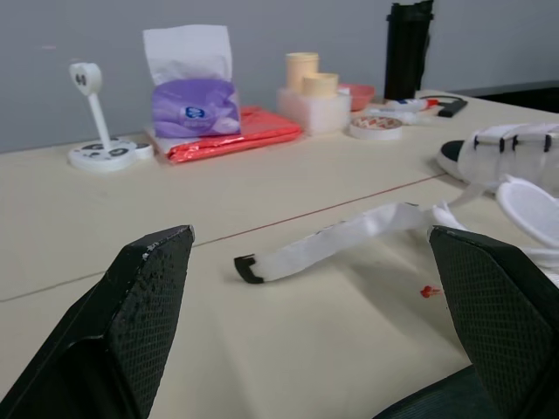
point (x=12, y=305) depth:
215 millimetres
front-most of point (x=535, y=205), point (x=291, y=223):
point (x=535, y=205)
measured depth of point (x=292, y=286):
231 millimetres
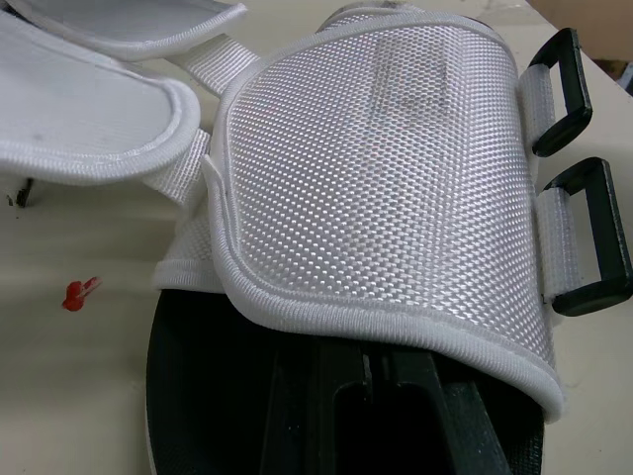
point (x=384, y=133) depth:
93 millimetres
front-most of point (x=316, y=355), point (x=127, y=36):
point (x=316, y=355)
measured depth of point (x=507, y=51):
119 millimetres
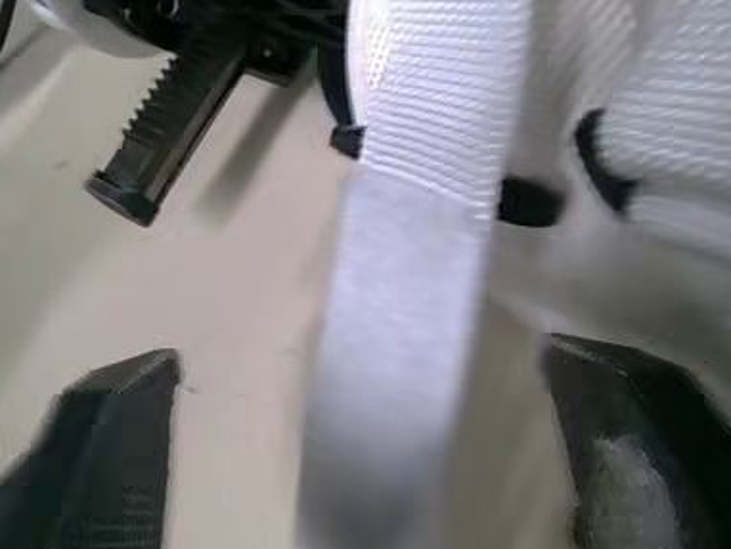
point (x=41, y=75) depth:
244 millimetres
front-most of point (x=383, y=475), point (x=309, y=153):
point (x=383, y=475)
measured depth of point (x=707, y=414):
77 millimetres
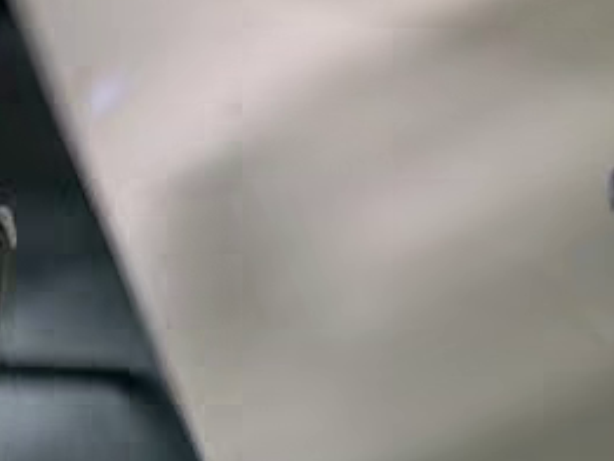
point (x=267, y=358) depth:
138 millimetres
measured depth of point (x=389, y=59):
149 millimetres
